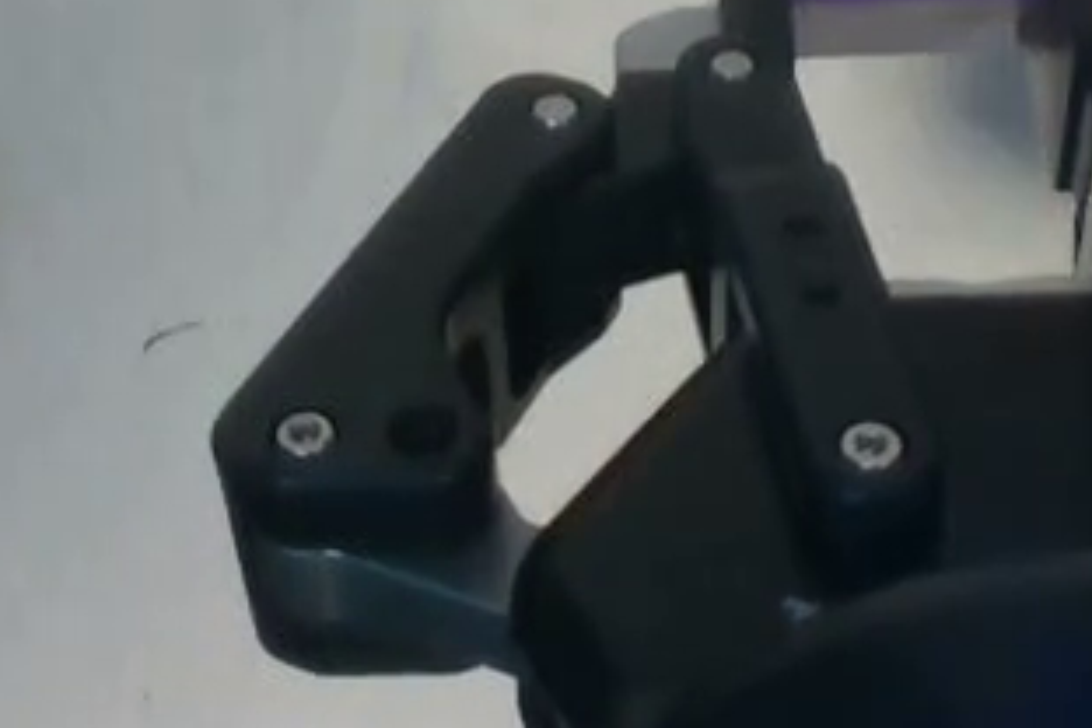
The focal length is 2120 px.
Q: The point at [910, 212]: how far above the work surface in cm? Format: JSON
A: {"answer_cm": 0.0}
